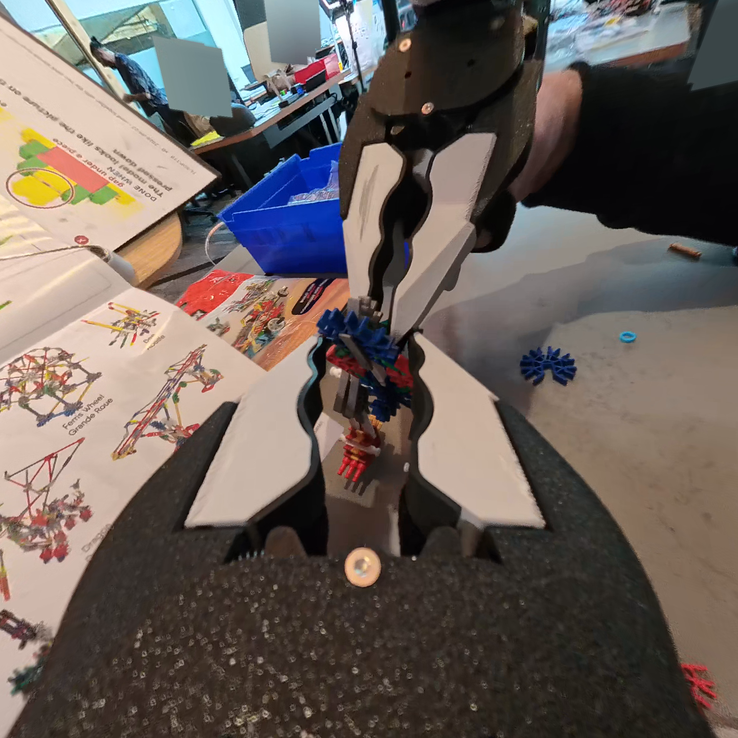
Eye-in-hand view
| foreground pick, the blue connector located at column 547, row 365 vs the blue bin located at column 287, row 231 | The blue connector |
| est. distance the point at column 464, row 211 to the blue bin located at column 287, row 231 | 0.330 m |
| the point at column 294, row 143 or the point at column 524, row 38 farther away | The point at column 294, row 143 |
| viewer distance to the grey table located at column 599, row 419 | 0.209 m |
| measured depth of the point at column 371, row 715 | 0.038 m |
